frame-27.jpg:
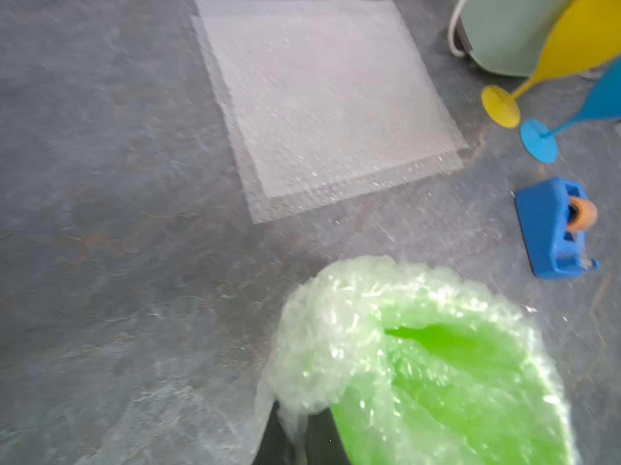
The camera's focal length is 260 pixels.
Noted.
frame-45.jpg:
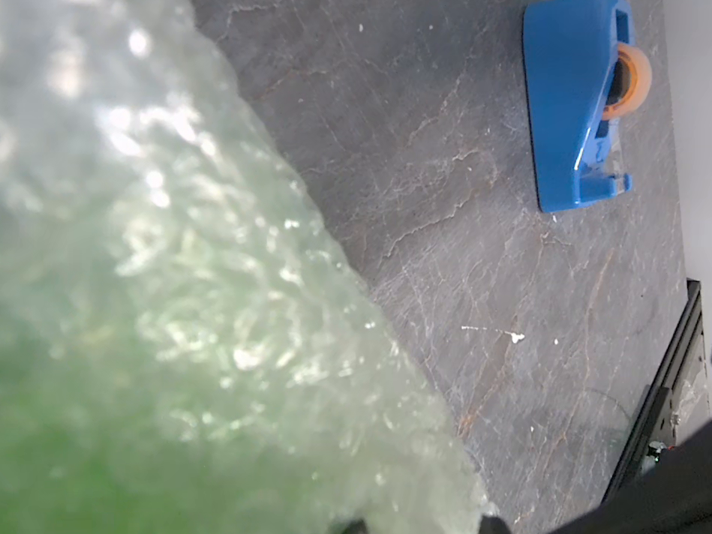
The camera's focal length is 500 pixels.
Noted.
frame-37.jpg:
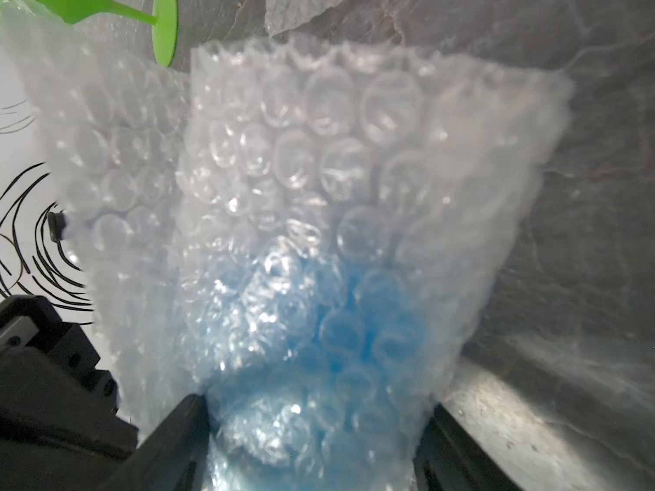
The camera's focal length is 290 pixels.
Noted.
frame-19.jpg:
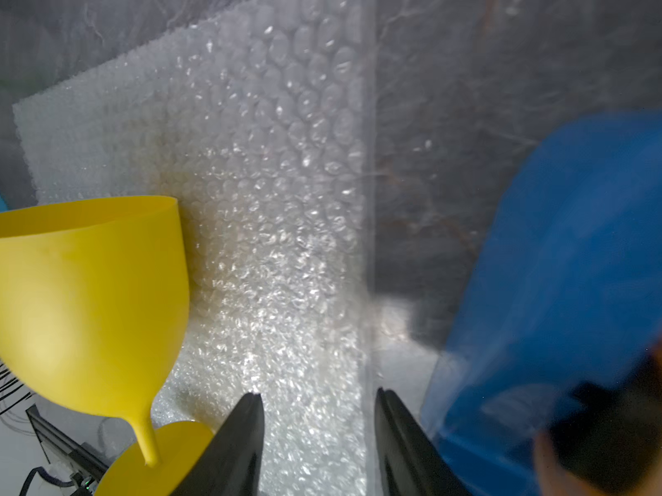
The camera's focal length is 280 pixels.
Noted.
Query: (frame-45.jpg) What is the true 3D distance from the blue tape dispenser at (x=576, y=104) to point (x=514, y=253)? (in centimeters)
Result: 8.8
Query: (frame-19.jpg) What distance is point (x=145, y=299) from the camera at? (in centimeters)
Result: 12.1
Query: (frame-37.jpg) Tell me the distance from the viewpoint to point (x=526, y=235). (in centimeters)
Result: 9.6
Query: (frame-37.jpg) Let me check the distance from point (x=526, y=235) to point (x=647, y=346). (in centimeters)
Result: 3.7
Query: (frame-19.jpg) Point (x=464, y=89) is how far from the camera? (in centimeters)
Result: 8.4
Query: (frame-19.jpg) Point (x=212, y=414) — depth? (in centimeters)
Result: 20.0
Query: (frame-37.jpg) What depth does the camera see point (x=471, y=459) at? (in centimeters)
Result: 6.8
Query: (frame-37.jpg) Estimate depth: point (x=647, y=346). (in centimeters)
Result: 8.1
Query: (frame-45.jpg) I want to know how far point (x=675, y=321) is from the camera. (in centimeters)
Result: 54.9
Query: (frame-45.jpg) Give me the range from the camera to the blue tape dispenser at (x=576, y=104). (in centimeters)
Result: 27.3
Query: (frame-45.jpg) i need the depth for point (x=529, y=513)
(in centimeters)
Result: 29.9
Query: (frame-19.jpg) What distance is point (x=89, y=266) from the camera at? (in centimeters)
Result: 10.3
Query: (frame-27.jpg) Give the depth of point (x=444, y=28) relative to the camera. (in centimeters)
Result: 45.0
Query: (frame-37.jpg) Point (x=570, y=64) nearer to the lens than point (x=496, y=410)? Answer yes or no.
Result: Yes
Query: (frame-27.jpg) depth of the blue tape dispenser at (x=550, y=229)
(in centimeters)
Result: 34.1
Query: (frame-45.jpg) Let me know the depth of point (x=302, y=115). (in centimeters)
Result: 17.5
